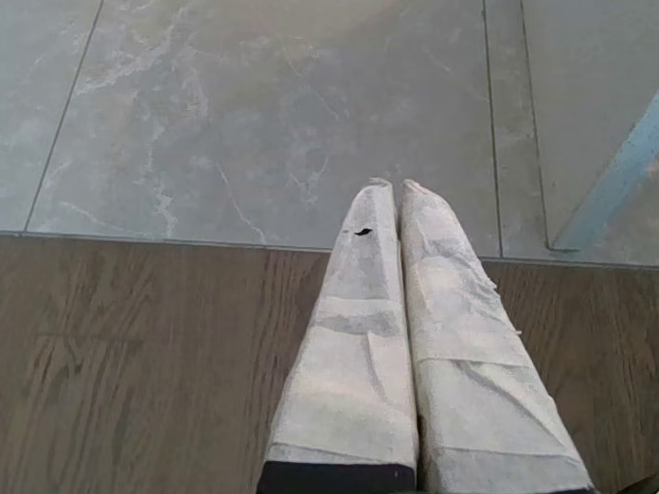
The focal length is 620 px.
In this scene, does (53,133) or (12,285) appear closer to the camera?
(12,285)

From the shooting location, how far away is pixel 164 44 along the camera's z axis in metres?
0.96

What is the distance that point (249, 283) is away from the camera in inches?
30.56

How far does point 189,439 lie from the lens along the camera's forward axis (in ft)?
2.26

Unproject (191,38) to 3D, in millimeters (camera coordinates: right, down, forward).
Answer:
(-219, -330, 965)

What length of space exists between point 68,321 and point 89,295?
0.04m

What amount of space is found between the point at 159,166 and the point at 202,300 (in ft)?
0.71

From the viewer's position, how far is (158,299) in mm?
764

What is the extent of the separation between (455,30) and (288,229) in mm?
444

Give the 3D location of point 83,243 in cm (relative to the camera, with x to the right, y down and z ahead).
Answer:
(-32.0, -0.4, 79.9)

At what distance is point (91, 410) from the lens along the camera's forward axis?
2.307 ft

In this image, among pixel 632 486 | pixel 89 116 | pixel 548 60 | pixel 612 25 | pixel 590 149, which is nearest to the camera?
pixel 632 486

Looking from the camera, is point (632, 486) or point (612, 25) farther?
point (612, 25)

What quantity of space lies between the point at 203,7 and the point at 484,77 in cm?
46.8

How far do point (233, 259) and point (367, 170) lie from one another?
223mm

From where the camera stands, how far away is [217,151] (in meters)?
0.87

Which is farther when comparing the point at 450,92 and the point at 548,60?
the point at 450,92

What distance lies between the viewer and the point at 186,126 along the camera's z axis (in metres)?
0.89

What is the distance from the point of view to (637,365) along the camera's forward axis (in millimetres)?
729

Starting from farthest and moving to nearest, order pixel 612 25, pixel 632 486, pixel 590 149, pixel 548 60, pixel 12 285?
pixel 548 60, pixel 12 285, pixel 590 149, pixel 612 25, pixel 632 486

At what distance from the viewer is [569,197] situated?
0.73 meters

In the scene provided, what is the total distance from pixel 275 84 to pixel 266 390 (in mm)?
461

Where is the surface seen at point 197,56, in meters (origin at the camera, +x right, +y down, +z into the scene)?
(-0.207, -0.296, 0.949)
